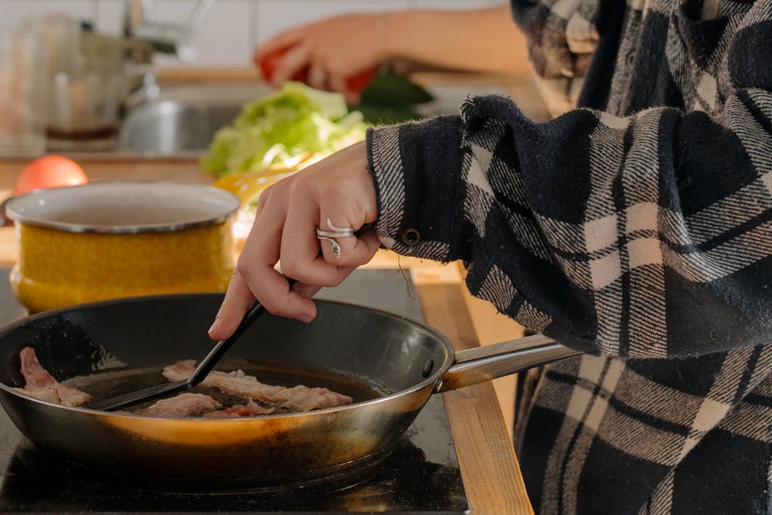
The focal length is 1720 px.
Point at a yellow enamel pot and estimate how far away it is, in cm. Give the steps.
Location: (120, 241)
Edge pixels: (19, 250), (230, 231)
Size in pixels = √((230 - 19)² + (250 - 231)²) = 212 px
Actual size ≈ 15.9 cm
Distance = focal length × actual size / size in pixels = 1720 × 15.9 / 212 = 129.0 cm
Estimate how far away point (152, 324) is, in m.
1.246
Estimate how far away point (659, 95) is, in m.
1.265
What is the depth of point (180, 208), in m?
1.364
